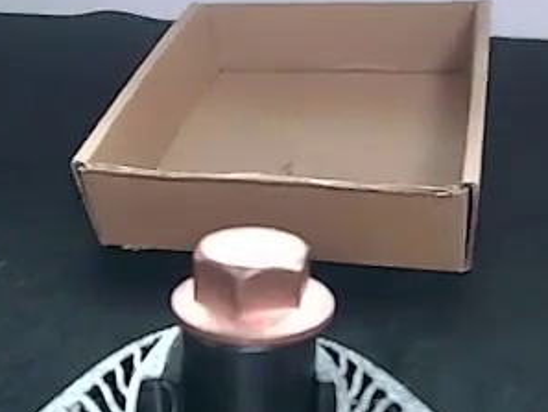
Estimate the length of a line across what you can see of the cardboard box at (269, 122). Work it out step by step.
Physical span ≈ 16.3 cm
Opposite edges: (107, 111), (483, 138)
Span in the image = √((483 − 107)² + (138 − 111)²) = 377 px
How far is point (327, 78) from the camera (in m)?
0.465
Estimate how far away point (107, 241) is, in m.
0.362
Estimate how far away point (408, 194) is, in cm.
30.4
